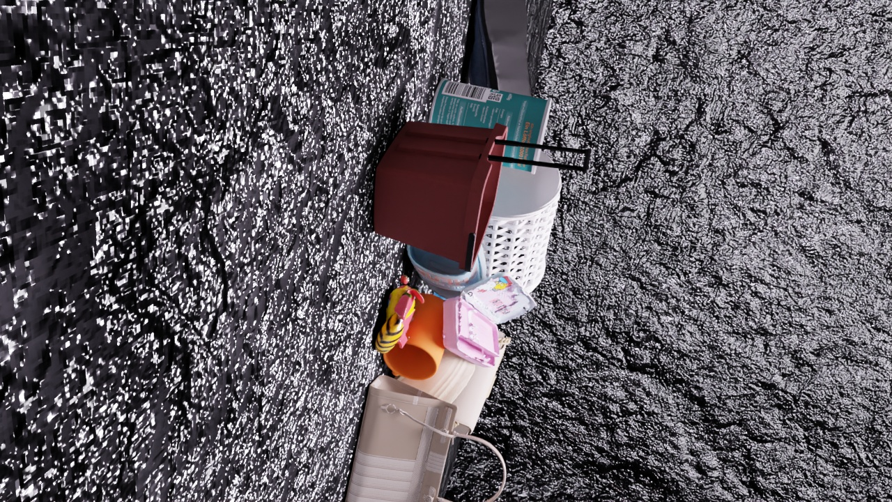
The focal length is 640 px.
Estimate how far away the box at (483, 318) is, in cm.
93.5
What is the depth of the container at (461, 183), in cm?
67.2
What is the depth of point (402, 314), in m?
0.797
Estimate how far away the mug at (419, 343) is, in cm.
90.9
